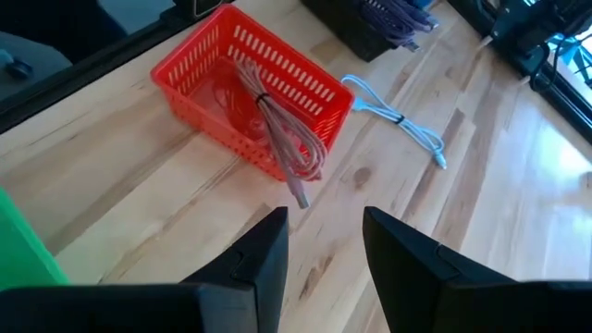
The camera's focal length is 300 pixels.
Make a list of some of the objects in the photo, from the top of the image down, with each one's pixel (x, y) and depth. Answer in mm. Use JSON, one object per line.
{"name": "black plastic basket", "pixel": [342, 18], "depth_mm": 380}
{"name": "red plastic basket", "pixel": [199, 80], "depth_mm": 297}
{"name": "pink cable", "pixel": [281, 125], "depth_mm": 244}
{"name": "light blue cable", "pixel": [427, 139], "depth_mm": 397}
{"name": "green plastic bin", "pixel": [25, 261], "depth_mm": 163}

